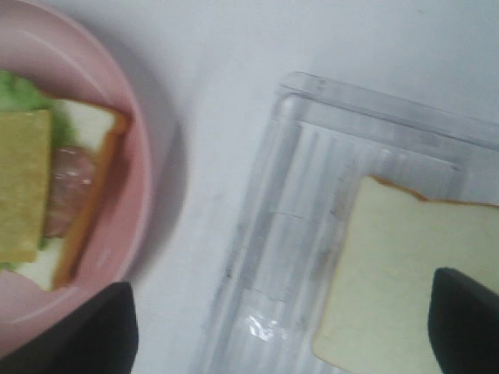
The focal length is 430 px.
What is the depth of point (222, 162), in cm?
26.6
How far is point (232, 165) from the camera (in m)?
0.265
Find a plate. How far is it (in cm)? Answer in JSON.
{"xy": [42, 45], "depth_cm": 25.3}
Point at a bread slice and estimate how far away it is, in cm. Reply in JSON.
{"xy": [404, 235], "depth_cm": 22.6}
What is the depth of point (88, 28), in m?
0.266
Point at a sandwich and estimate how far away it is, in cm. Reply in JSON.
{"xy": [58, 144], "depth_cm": 23.4}
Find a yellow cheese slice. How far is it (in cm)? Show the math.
Location: (23, 131)
Endpoints: (23, 112), (23, 261)
Size in pixels = 261 − 112 = 149 px
Actual size ≈ 7.9 cm
Depth = focal length × actual size / size in pixels = 430 × 7.9 / 149 = 22.8 cm
